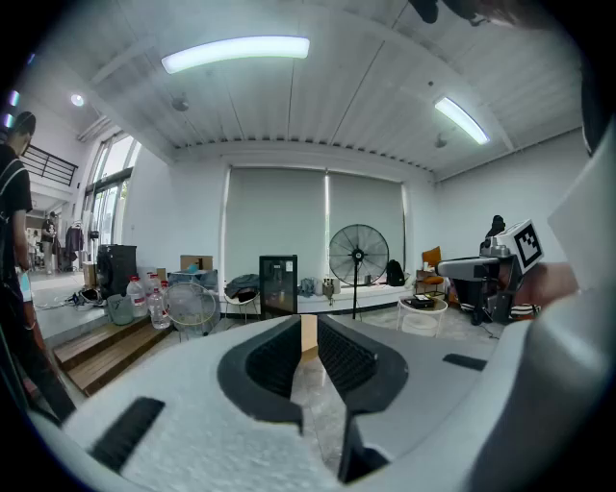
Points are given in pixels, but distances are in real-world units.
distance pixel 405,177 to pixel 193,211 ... 4.2m.
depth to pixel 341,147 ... 2.4m.
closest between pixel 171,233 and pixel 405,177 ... Pixel 171,233.
